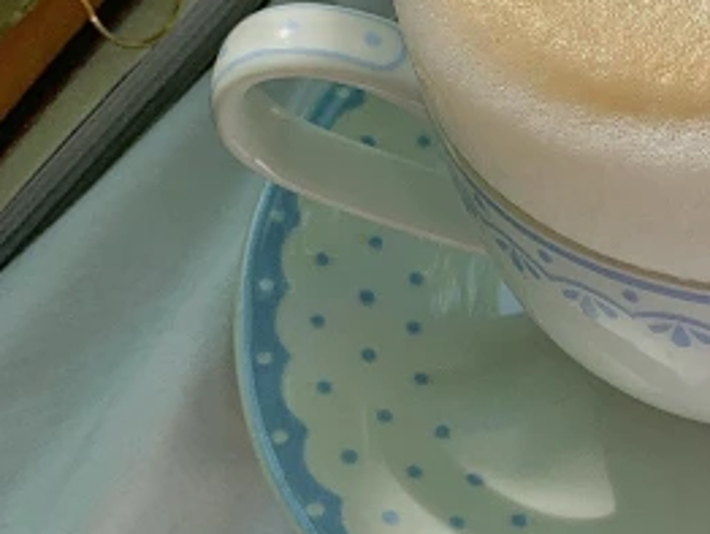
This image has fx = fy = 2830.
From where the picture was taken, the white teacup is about 363 mm away.
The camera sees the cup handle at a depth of 397 mm.
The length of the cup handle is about 45 mm.
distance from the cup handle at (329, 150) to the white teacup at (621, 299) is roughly 58 mm
